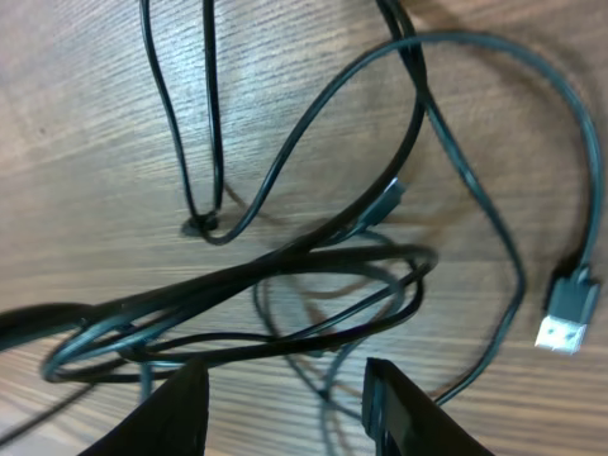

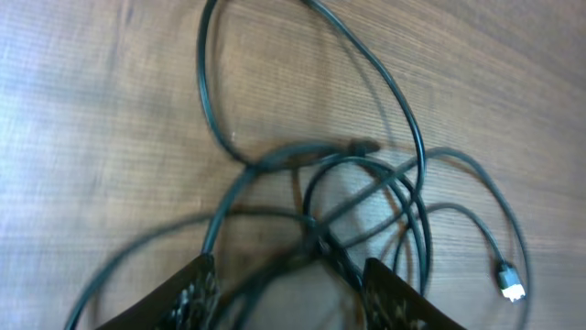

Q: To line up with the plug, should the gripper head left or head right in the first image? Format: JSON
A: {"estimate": "right"}
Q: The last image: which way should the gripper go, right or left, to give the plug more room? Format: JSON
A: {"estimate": "left"}
